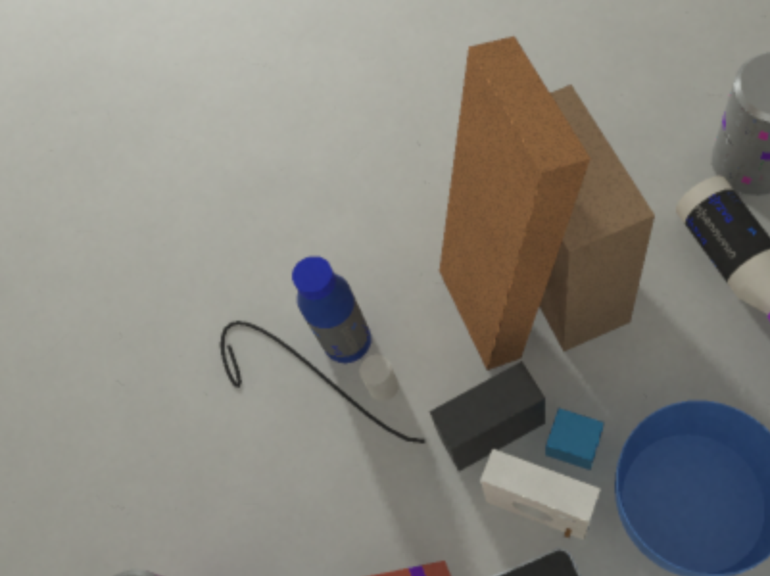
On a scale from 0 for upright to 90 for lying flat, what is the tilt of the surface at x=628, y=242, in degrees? 0
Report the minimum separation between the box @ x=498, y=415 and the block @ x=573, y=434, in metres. 0.008
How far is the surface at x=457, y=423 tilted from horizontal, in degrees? 0
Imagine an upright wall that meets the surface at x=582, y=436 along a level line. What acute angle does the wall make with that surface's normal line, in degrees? 0
